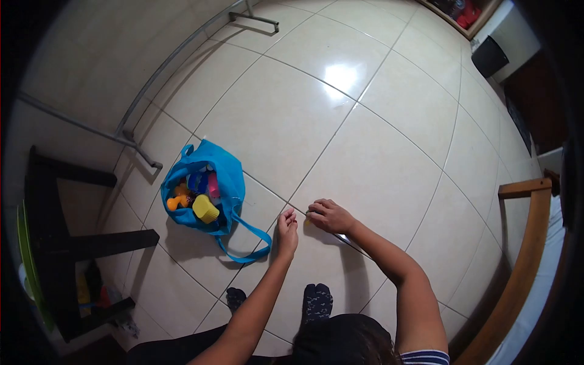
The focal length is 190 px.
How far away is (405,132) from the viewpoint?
521 millimetres

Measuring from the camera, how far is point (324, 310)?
1.479ft

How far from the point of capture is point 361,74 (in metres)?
0.557

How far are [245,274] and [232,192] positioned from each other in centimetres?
26.0

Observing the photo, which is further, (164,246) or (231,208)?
(164,246)

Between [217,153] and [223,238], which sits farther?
[223,238]

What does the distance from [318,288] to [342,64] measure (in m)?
0.758

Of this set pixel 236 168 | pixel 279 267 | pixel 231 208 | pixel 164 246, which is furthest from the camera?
pixel 164 246

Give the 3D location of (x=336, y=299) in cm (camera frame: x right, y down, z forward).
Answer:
(14.5, 35.2, 48.7)

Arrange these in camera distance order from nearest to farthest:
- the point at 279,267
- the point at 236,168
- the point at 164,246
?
the point at 279,267, the point at 236,168, the point at 164,246

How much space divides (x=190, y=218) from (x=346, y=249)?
435 millimetres

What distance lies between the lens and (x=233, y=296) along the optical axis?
1.522 feet

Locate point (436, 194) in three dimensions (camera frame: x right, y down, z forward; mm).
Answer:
(505, 33, 495)

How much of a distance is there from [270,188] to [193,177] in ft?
0.719

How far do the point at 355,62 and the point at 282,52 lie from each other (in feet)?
0.926

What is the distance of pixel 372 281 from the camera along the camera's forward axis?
0.485 metres

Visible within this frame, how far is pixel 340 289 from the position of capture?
1.605ft

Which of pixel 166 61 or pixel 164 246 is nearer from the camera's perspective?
pixel 166 61

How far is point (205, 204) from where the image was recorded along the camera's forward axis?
1.365 ft

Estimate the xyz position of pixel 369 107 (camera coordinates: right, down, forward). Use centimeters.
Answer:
(26.2, -25.5, 54.1)

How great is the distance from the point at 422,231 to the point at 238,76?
2.750 feet

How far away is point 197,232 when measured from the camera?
0.526m

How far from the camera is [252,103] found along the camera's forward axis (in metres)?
0.563
